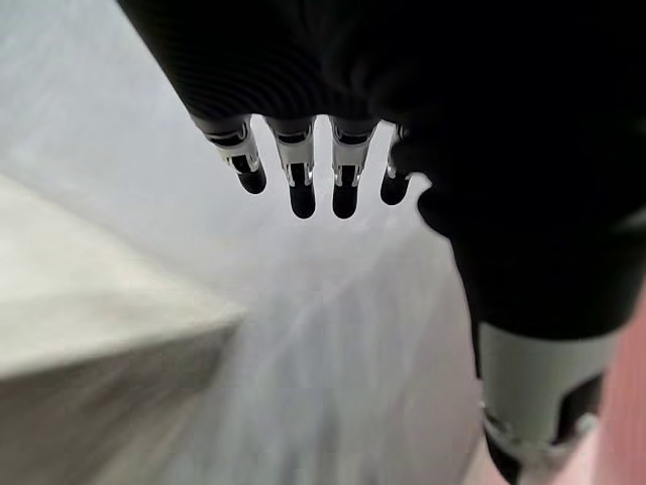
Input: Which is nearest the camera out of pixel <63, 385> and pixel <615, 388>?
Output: pixel <63, 385>
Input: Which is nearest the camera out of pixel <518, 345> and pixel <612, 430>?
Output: pixel <518, 345>
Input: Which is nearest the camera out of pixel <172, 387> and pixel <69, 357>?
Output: pixel <69, 357>
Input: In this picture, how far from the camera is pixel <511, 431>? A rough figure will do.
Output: around 0.07 meters
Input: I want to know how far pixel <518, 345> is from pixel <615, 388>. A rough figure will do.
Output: around 0.17 meters
